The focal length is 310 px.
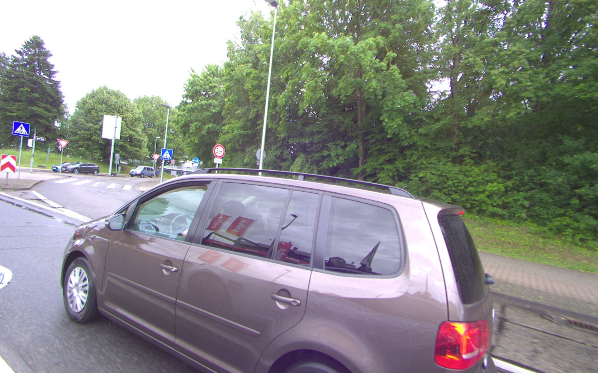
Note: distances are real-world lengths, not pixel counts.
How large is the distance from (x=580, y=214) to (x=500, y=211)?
255cm

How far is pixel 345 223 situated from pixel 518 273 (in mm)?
8746

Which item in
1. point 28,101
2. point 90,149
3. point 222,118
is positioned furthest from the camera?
point 90,149

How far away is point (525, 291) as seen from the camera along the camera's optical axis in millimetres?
6529

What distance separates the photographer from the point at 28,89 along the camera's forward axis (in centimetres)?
4921

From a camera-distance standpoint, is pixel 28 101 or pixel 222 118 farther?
pixel 28 101

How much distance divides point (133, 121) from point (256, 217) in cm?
6371

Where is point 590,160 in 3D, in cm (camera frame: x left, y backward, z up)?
(-962, -1020, 110)

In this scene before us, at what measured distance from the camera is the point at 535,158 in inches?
494

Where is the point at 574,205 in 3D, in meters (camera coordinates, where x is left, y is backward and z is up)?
(-10.34, -11.60, -0.39)

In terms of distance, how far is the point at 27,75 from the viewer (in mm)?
49249

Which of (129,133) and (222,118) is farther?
(129,133)

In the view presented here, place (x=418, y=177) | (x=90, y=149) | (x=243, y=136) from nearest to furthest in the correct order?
(x=418, y=177), (x=243, y=136), (x=90, y=149)

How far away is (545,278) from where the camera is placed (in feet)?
26.2

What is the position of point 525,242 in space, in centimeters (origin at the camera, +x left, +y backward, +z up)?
(-900, -1230, -184)

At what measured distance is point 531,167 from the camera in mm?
13066

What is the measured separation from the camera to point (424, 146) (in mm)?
14944

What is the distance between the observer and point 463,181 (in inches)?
549

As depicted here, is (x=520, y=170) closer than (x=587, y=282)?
No

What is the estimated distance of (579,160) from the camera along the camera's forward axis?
10628 millimetres

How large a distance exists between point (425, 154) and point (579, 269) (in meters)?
7.71

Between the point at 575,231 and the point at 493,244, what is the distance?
114 inches

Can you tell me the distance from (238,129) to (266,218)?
882 inches
